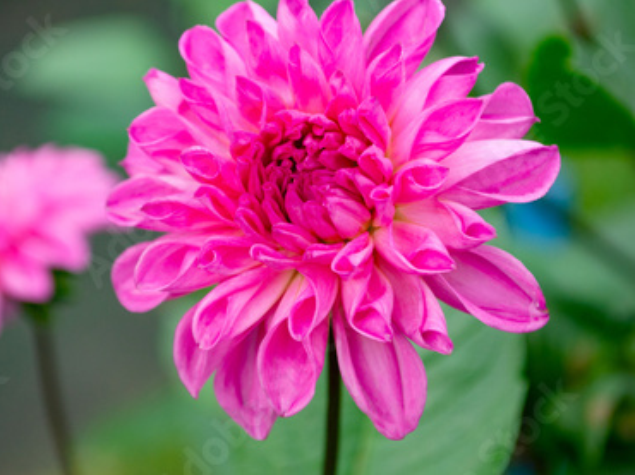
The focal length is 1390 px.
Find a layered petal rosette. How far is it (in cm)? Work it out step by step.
Pixel: (325, 204)
Edge pixels: (194, 393), (441, 6)
Apparent size = √((441 - 194)² + (393 - 6)²) = 459 px
Real size ≈ 11.4 cm
Depth = focal length × real size / apparent size = 1390 × 11.4 / 459 = 34.5 cm
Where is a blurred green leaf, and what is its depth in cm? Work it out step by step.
Pixel: (297, 441)
Edge pixels: (91, 458), (520, 400)
Apparent size = √((520 - 91)² + (458 - 400)²) = 433 px
Real size ≈ 13.1 cm
Depth = focal length × real size / apparent size = 1390 × 13.1 / 433 = 42.1 cm
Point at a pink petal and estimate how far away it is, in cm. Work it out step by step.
Pixel: (493, 290)
Edge pixels: (428, 276), (548, 314)
Apparent size = √((548 - 428)² + (314 - 276)²) = 126 px
Real size ≈ 3.0 cm
Depth = focal length × real size / apparent size = 1390 × 3.0 / 126 = 33.1 cm
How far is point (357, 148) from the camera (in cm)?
35.0
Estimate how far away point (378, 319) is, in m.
0.329
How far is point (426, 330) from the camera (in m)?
0.327
